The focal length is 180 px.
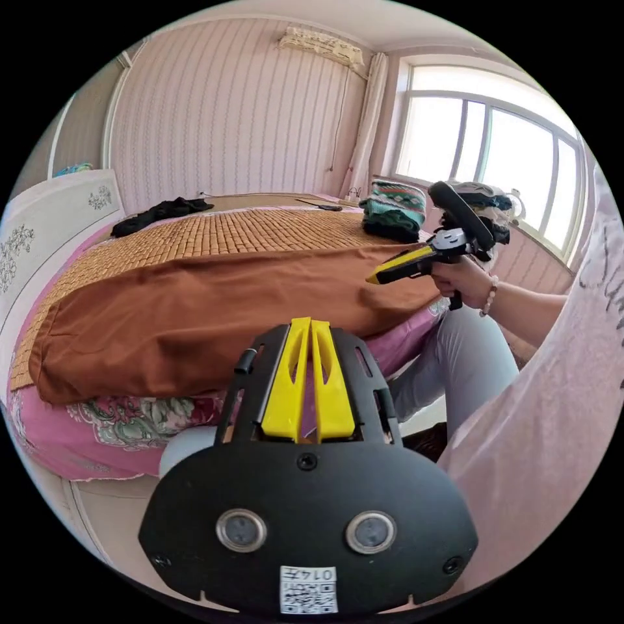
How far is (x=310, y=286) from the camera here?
33.1 cm

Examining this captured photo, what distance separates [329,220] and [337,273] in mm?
628

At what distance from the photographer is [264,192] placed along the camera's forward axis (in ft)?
5.75

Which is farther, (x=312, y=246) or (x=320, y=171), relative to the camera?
(x=320, y=171)

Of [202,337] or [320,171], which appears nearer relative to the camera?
[202,337]

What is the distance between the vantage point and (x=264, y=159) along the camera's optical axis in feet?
4.93

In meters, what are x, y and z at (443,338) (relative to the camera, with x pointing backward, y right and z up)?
(-0.434, 0.357, -0.055)

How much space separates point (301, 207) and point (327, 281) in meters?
1.03

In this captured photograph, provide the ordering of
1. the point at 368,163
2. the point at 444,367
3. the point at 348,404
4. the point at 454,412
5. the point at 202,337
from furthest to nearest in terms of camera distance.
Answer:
the point at 368,163 > the point at 444,367 > the point at 454,412 > the point at 202,337 > the point at 348,404

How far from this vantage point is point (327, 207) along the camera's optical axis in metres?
1.17

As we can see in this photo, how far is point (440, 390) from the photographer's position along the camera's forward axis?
0.46 m

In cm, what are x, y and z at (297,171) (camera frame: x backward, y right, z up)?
(-175.0, -20.6, 173.2)

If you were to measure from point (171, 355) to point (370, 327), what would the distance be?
0.921 ft

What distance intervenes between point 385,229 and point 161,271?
80.5 centimetres

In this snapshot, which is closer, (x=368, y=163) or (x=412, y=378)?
(x=412, y=378)

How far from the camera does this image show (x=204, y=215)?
0.83 metres

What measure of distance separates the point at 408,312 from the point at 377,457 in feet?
1.05

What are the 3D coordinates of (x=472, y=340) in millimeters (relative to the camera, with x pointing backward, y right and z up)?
(-352, 391, -54)

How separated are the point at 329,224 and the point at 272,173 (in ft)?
5.17

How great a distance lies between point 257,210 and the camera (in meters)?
0.91

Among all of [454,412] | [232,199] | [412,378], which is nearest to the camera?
[454,412]

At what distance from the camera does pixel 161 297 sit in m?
0.23

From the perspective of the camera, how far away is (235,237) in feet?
1.80
